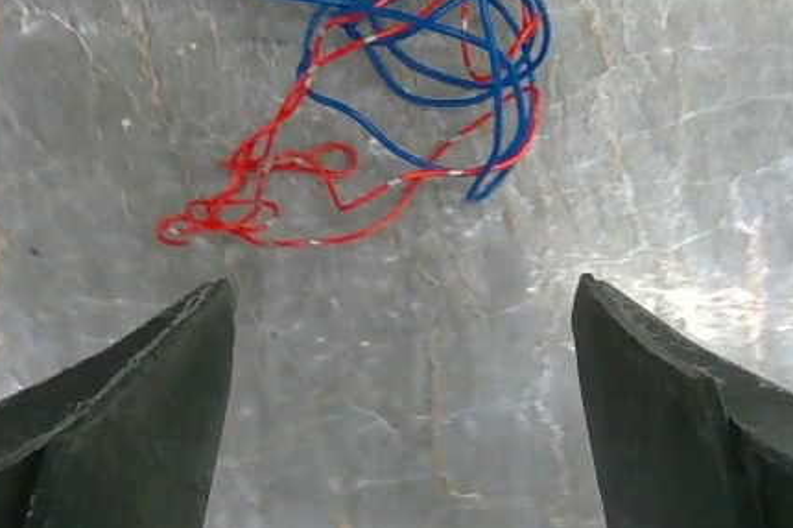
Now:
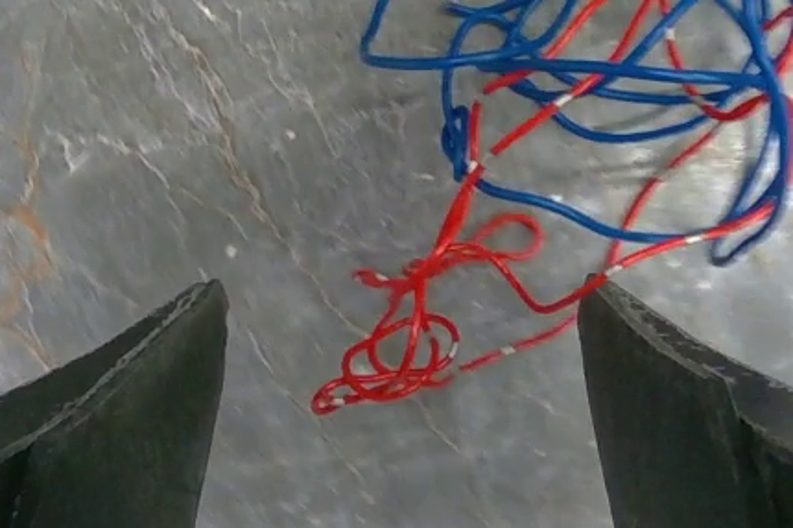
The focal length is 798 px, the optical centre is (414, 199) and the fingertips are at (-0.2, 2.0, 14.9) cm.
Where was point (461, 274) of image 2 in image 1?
[292, 181]
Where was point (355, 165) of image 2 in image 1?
[234, 79]
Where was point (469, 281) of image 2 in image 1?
[296, 188]
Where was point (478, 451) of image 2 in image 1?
[273, 327]
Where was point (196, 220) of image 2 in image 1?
[106, 93]
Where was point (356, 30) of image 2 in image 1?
out of view
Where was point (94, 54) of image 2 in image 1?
out of view
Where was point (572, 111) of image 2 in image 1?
[398, 77]
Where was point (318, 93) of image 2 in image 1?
[220, 20]
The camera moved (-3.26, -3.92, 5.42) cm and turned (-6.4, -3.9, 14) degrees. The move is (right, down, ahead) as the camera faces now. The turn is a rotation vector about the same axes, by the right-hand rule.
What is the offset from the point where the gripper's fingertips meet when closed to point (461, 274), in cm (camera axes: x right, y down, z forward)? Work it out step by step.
Same point in image 1: (292, 181)
Lens distortion: small
Corrected for the turn = (292, 181) rotated by (6.4, 3.9, -14) degrees = (334, 116)
Parallax in y = 116 − 274 = -158 px
Pixels from centre = 116 − 199 = -83 px
Depth = (focal length × move down − pixels from centre × move ahead) ÷ parallax = (798 × (-3.92) − (-83) × 5.42) ÷ (-158) = (-3128.16 − (-449.86)) ÷ (-158) = -2678.3 ÷ (-158) = 17.0 cm
Right of the camera = (x − centre x) × depth ÷ focal length = (461 − 414) × 17.0 ÷ 798 = 1.0 cm
Down from the camera = (y − centre y) × depth ÷ focal length = (274 − 199) × 17.0 ÷ 798 = 1.6 cm
From the fingertips = (right, down, depth) − fingertips = (1.0, 1.6, 17.0) − (-0.2, 2.0, 14.9) = (1.2, -0.4, 2.1) cm
Would the fingertips close on that exact spot? no
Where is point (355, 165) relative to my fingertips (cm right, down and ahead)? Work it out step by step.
Same point in image 1: (234, 79)
Lens distortion: small
Corrected for the turn = (234, 79) rotated by (6.4, 3.9, -14) degrees = (252, 31)
Parallax in y = 31 − 165 = -134 px
Pixels from centre = 31 − 199 = -168 px
Depth = (focal length × move down − pixels from centre × move ahead) ÷ parallax = (798 × (-3.92) − (-168) × 5.42) ÷ (-134) = (-3128.16 − (-910.56)) ÷ (-134) = -2217.6 ÷ (-134) = 16.5 cm
Right of the camera = (x − centre x) × depth ÷ focal length = (355 − 414) × 16.5 ÷ 798 = -1.2 cm
Down from the camera = (y − centre y) × depth ÷ focal length = (165 − 199) × 16.5 ÷ 798 = -0.7 cm
From the fingertips = (right, down, depth) − fingertips = (-1.2, -0.7, 16.5) − (-0.2, 2.0, 14.9) = (-1.0, -2.7, 1.6) cm
Would the fingertips close on that exact spot? no
